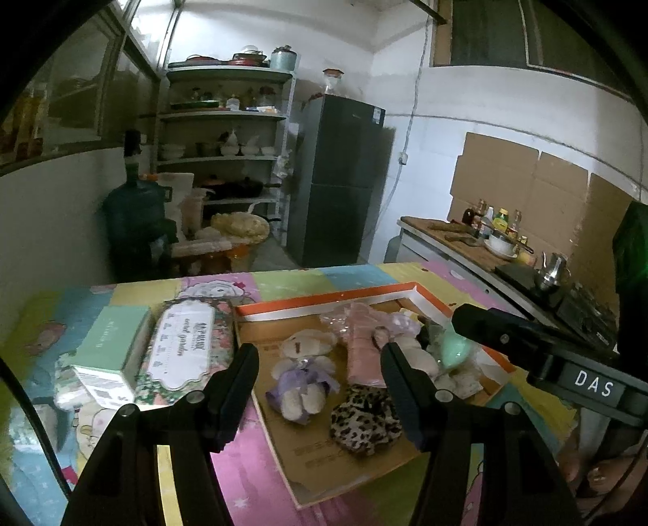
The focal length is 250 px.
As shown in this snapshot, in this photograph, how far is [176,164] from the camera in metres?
1.53

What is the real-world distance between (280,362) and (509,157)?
1.60 meters

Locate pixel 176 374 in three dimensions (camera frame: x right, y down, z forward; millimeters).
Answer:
(-112, 71, 159)

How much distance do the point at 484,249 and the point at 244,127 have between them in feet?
6.32

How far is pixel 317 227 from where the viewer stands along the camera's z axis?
200.0 cm

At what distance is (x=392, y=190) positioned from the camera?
79.16 inches

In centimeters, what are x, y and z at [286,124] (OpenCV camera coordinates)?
(-26.2, -118.4, 158.7)

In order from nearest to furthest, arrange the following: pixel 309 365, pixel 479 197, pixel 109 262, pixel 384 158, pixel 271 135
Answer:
pixel 309 365, pixel 109 262, pixel 479 197, pixel 271 135, pixel 384 158

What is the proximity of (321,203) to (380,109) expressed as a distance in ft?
3.05

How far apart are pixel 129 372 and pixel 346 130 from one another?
193.8 cm

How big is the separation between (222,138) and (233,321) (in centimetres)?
197.5

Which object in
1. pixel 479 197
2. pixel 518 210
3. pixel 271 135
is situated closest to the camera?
pixel 518 210

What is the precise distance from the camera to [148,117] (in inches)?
45.24

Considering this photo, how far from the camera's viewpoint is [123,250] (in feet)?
2.36

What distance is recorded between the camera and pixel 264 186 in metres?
1.91

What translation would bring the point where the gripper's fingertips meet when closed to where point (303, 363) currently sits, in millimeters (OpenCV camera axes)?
(-17, 40, 91)

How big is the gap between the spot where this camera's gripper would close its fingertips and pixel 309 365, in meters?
0.10

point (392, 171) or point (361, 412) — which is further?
point (392, 171)

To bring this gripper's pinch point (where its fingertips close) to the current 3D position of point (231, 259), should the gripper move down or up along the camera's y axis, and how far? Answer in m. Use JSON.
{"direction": "up", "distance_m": 0.123}

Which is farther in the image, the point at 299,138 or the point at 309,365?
the point at 299,138

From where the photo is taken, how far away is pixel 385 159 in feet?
6.59

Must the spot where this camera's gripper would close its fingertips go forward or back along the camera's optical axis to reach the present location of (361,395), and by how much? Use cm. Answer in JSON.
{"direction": "forward", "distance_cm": 6.8}

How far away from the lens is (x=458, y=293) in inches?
18.17

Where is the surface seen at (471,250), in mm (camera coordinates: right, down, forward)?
(665, -141, 959)

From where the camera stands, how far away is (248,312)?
291mm

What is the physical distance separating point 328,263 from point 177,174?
1.54m

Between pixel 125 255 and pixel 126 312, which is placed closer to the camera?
pixel 126 312
